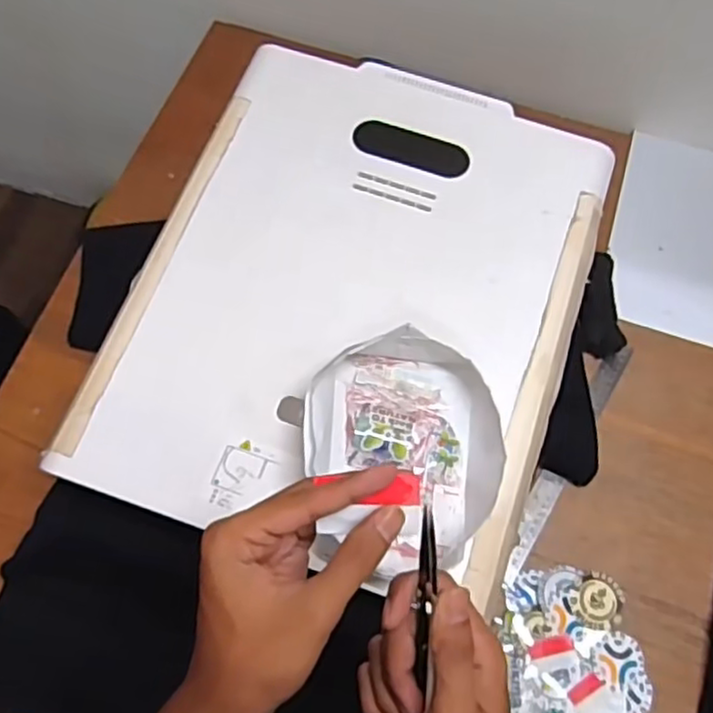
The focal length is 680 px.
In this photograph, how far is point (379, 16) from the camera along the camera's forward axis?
121.6 cm

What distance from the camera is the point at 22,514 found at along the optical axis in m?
0.72

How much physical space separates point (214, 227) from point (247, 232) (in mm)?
32

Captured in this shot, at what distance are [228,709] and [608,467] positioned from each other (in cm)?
56.6

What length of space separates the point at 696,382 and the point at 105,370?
66.0cm

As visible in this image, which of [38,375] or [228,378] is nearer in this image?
[228,378]

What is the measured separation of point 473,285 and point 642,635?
0.41 meters

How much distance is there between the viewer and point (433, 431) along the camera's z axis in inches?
23.10

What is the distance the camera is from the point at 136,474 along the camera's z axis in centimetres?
58.1

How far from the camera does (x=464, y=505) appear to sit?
0.57 m

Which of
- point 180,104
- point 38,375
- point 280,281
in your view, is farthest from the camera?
point 180,104

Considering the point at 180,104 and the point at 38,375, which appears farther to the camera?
the point at 180,104

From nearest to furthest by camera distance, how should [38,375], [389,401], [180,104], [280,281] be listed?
1. [389,401]
2. [280,281]
3. [38,375]
4. [180,104]

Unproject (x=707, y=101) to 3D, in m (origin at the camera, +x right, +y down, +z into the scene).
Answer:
(0.547, -0.397, 1.059)

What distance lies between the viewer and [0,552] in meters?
0.71

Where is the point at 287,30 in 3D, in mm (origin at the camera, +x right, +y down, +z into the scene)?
(-120, -566, 1192)

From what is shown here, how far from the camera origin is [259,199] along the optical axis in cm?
68.0

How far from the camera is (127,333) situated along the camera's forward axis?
2.063 ft

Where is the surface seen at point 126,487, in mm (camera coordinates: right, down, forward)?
(-195, 111, 577)

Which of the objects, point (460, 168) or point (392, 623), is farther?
point (460, 168)

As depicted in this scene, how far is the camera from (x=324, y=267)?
2.171 ft

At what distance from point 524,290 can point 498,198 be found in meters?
0.11

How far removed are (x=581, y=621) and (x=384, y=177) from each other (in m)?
0.50
